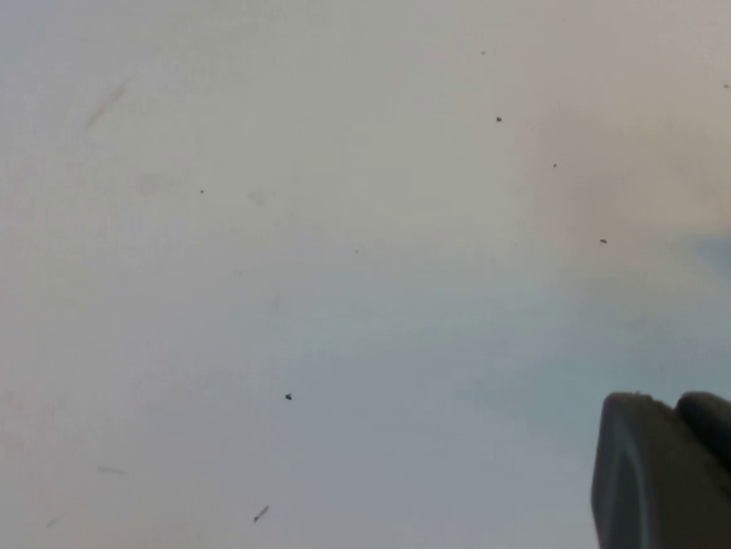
Q1. Looking at this photo, what's the depth of the spot at (10, 330)? No need to be exact. Tell me briefly.
A1. It's roughly 28 centimeters from the lens.

Q2. If you stretched a string from the spot at (622, 205) straight to the spot at (493, 75), how long would it be? No need to be exact. Tell me briefly.
A2. The distance is about 11 centimeters.

Q3. Estimate the distance between the camera and the spot at (493, 75). No need to be exact. Tell me briefly.
A3. Close to 39 centimeters.

Q4. What distance separates the spot at (615, 292) from the camera? No need to be exact. Tell me briefly.
A4. The camera is 28 centimeters from the spot at (615, 292).

Q5. Work out how far the spot at (227, 315) is from the camera's viewpoint. No need to be exact. Tell me briefly.
A5. It's roughly 28 centimeters from the lens.

Q6. Say how far the spot at (227, 315) is from the spot at (615, 292). No need to be exact. Tell me briefly.
A6. 14 centimeters or so.

Q7. Quick one: depth of the spot at (276, 241)? No need to be exact. Tell me briefly.
A7. I'd estimate 31 centimeters.

Q8. Say whether the spot at (186, 507) is located less than 10 centimeters from the camera that shot this.
A8. No.

